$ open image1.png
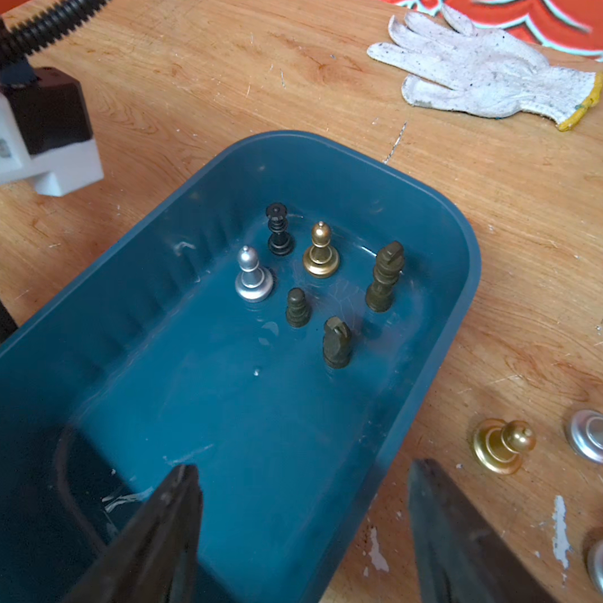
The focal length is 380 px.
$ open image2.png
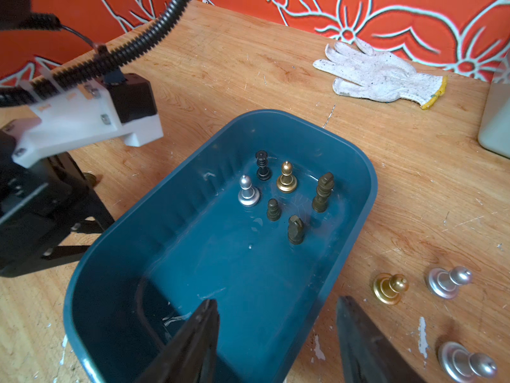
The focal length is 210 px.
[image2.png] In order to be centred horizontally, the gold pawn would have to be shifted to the left.
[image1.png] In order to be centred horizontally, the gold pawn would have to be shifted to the left.
